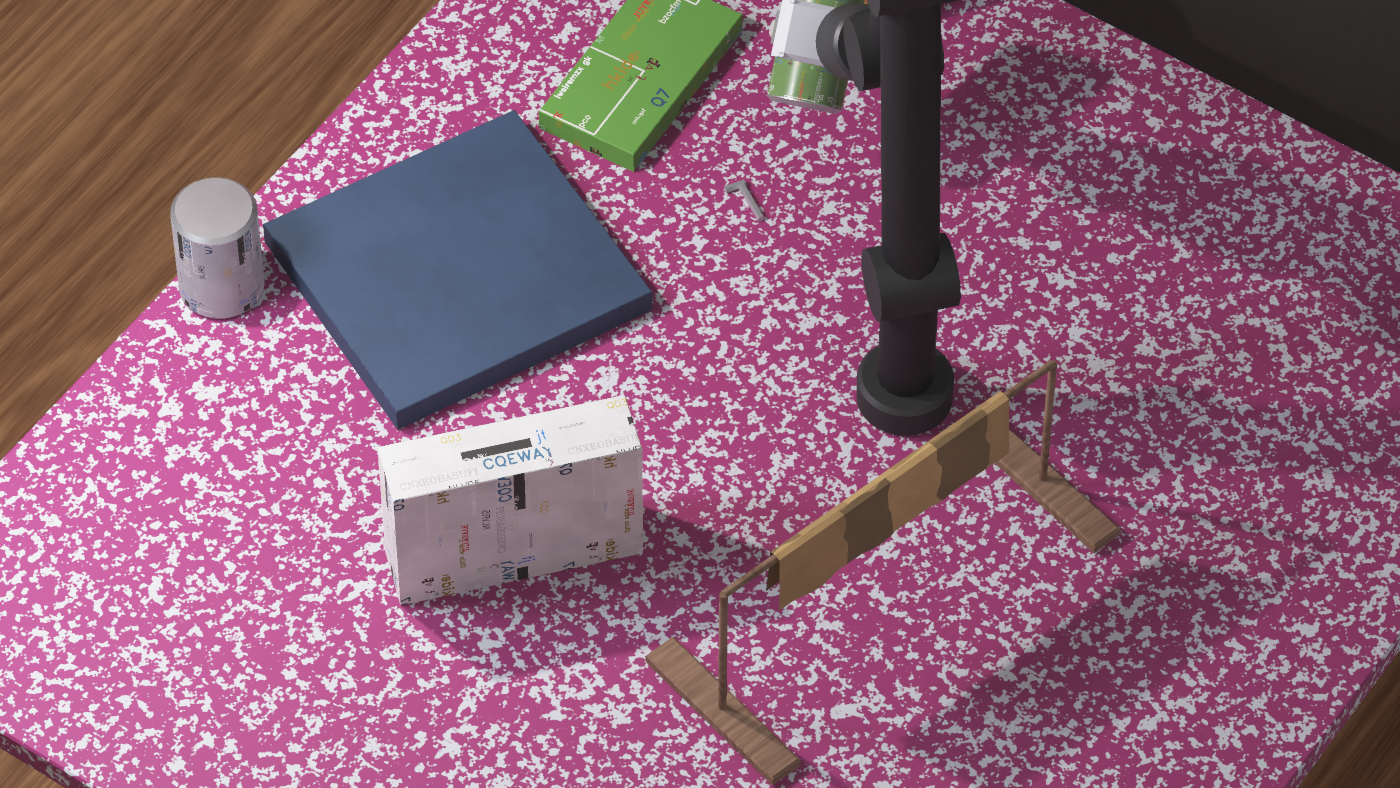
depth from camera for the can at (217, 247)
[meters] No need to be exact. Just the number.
4.7
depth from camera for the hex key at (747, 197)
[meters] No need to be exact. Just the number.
4.9
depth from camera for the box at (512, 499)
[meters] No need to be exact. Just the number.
4.6
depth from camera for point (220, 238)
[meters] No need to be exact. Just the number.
4.7
